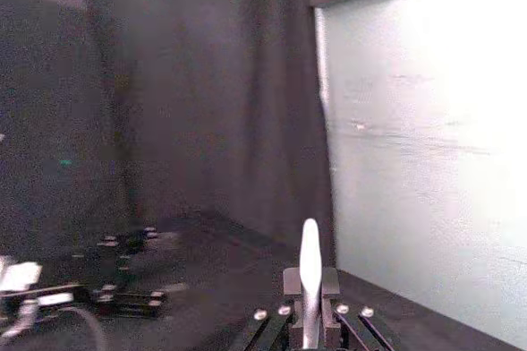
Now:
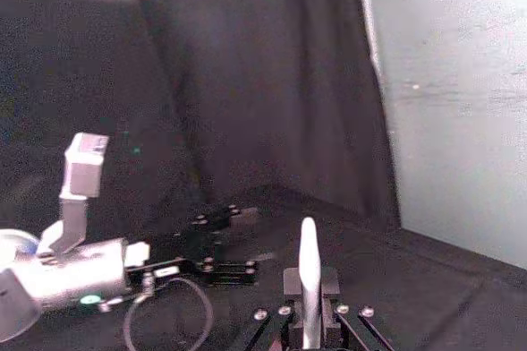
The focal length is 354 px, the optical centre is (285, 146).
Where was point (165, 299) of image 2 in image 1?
[53, 332]
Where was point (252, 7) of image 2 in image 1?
[207, 29]
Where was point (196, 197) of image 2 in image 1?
[122, 219]
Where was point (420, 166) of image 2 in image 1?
[359, 206]
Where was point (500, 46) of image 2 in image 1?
[439, 96]
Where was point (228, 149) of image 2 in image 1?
[165, 171]
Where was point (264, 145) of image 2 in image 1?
[204, 170]
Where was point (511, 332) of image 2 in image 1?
out of view
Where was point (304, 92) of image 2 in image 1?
[252, 121]
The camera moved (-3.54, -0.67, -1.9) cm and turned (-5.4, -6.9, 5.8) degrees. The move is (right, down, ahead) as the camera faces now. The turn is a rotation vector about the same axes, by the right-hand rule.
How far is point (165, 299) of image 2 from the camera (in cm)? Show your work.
Same point in image 1: (53, 332)
Lens distortion: small
Corrected for the turn = (53, 332) rotated by (5.4, 6.9, -5.8) degrees = (134, 299)
Shift in x = 134 - 165 = -31 px
Pixels from centre = 134 - 285 = -151 px
Depth = (focal length × move right - pixels from centre × move ahead) / shift = (354 × (-3.54) - (-151) × (-1.9)) / (-31) = (-1253.16 - 286.9) / (-31) = -1540.06 / (-31) = 49.7 cm
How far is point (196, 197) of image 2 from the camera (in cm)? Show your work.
Same point in image 1: (122, 219)
Lens distortion: small
Corrected for the turn = (122, 219) rotated by (5.4, 6.9, -5.8) degrees = (179, 195)
Shift in x = 179 - 196 = -17 px
Pixels from centre = 179 - 285 = -106 px
Depth = (focal length × move right - pixels from centre × move ahead) / shift = (354 × (-3.54) - (-106) × (-1.9)) / (-17) = (-1253.16 - 201.4) / (-17) = -1454.56 / (-17) = 85.6 cm
